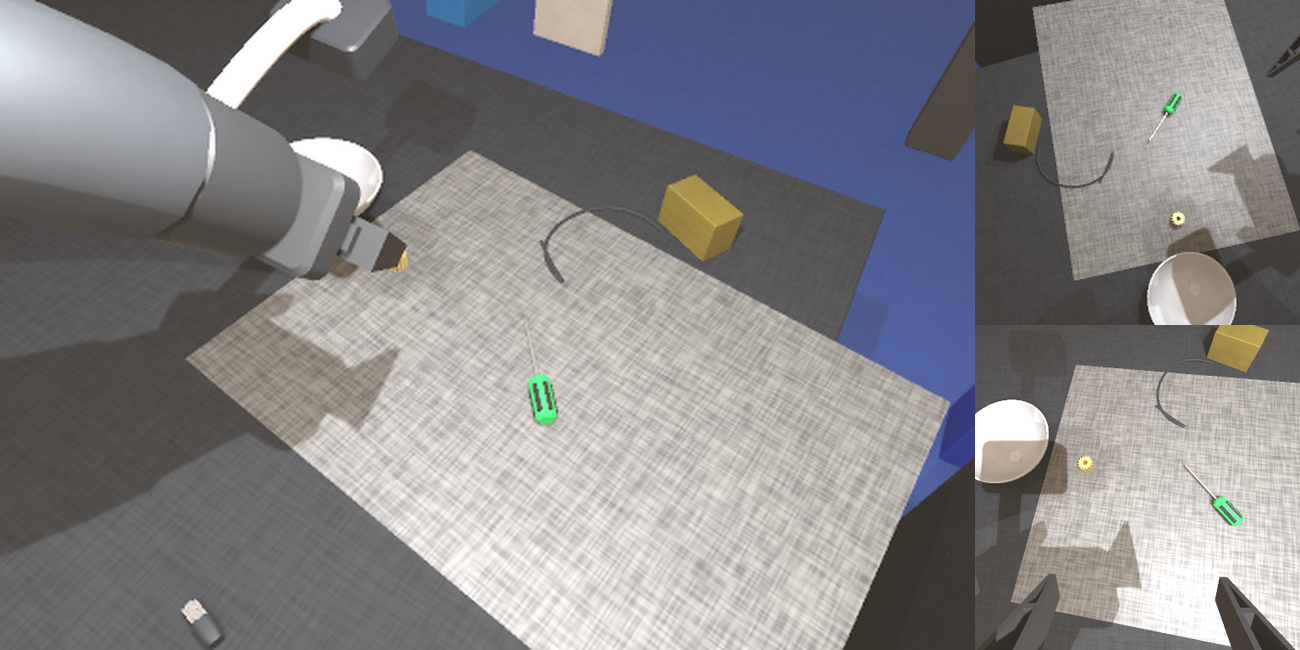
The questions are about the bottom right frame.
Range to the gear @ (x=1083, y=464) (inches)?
13.7in

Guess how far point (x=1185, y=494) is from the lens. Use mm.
342mm

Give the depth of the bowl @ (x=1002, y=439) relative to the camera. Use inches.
14.6in

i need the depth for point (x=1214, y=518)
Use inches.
13.0in

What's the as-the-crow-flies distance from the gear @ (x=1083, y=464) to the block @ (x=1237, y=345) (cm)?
31.8cm

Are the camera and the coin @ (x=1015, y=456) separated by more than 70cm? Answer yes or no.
no

